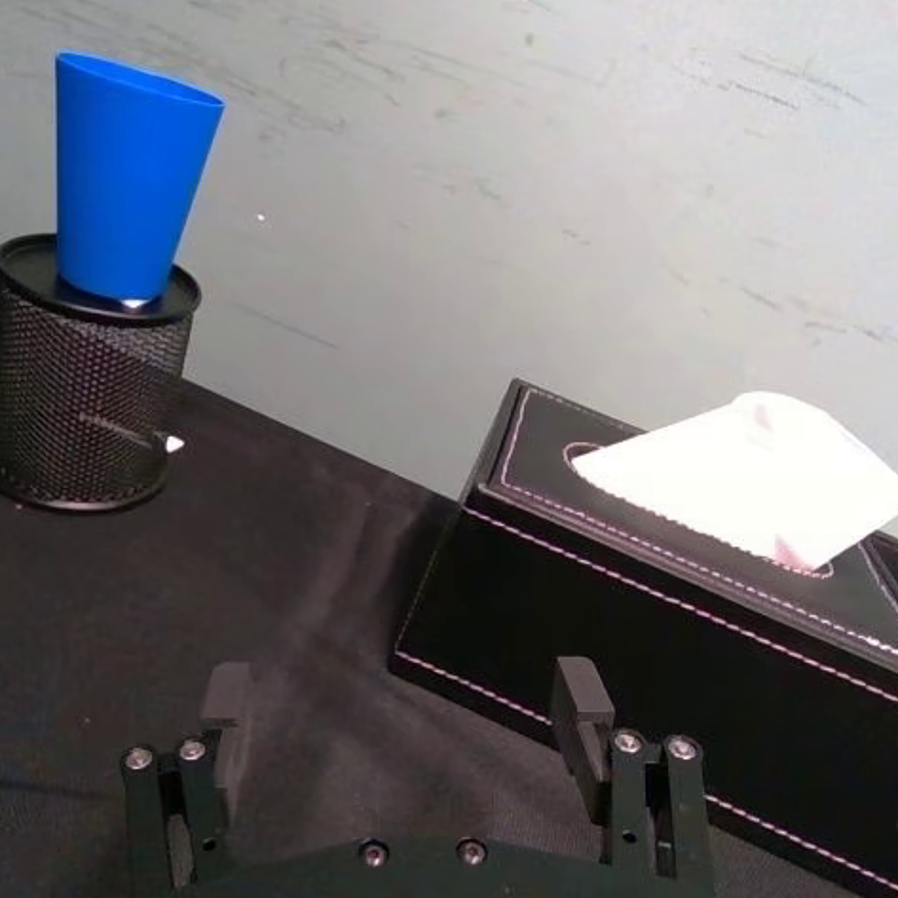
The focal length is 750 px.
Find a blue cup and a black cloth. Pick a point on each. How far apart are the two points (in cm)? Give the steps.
Blue cup: at (135, 130), depth ≈ 26.4 cm
Black cloth: at (80, 631), depth ≈ 27.6 cm
Difference in the image plane ≈ 18.2 cm
Depth difference = 27.6 - 26.4 = 1.2 cm
Distance = √(difference in the image plane² + depth difference²) = √(18.2² + 1.2²) = 18.2 cm
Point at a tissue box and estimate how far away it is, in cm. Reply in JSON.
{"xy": [807, 678], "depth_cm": 25.1}
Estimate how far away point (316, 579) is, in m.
0.343
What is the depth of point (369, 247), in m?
0.672
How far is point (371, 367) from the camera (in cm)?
71.6
